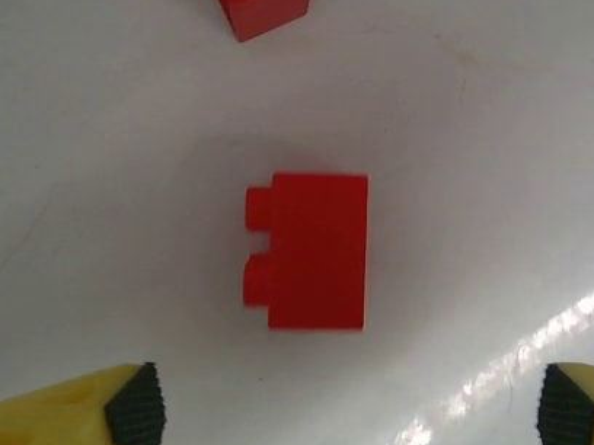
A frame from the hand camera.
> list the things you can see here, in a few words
two red blocks, pale surface, yellow and black gripper fingers
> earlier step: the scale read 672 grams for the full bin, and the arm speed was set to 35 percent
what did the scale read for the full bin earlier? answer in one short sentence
the scale read 672 grams.
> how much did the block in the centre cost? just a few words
can't tell from a photo
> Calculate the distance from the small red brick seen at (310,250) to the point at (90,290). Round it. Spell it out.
six centimetres
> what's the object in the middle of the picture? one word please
brick
